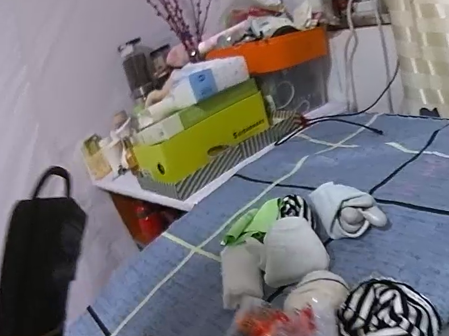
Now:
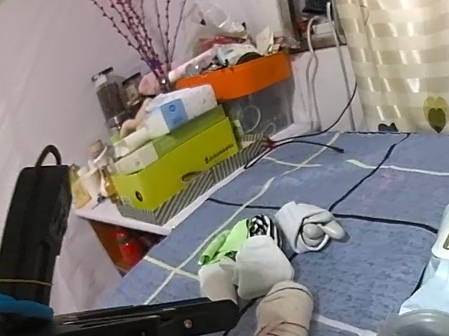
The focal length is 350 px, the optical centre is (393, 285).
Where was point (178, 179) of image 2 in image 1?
[203, 153]
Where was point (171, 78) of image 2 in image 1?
[202, 49]
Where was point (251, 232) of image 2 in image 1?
[282, 213]
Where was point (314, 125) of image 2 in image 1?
[350, 105]
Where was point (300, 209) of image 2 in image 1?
[338, 191]
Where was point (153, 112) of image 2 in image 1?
[181, 81]
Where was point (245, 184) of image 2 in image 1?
[276, 161]
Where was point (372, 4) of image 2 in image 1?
out of view
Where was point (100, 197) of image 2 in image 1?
[121, 168]
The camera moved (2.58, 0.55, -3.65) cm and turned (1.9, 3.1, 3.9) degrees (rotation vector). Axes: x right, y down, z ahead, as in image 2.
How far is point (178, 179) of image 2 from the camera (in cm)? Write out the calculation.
Match in image 1: (203, 153)
Lens distortion: too large to triangulate
Estimated depth: about 59.6 cm
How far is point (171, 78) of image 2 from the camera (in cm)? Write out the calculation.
Match in image 1: (202, 49)
Lens distortion: too large to triangulate
Estimated depth: about 64.1 cm
